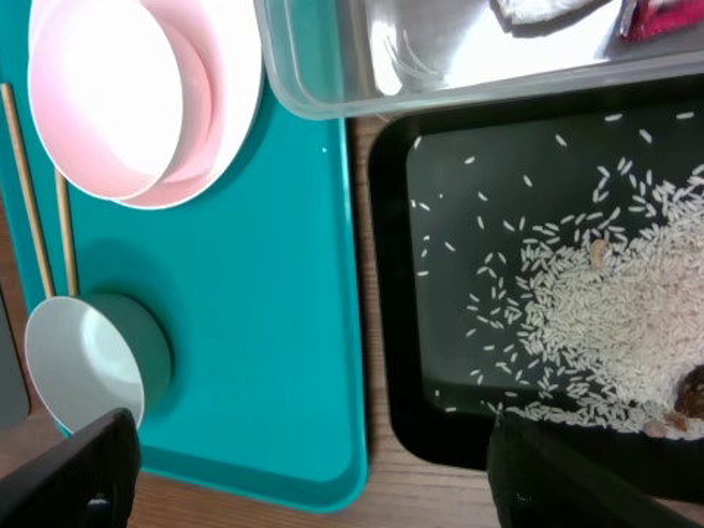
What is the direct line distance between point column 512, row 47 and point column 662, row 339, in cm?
approximately 15.9 centimeters
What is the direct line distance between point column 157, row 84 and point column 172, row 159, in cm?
approximately 7.5 centimeters
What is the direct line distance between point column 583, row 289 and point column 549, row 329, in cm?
approximately 2.7 centimeters
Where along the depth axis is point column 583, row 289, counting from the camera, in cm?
approximately 25.3 centimeters
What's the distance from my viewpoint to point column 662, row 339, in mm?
approximately 242 millimeters
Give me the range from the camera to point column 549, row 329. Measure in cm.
approximately 26.4 centimeters
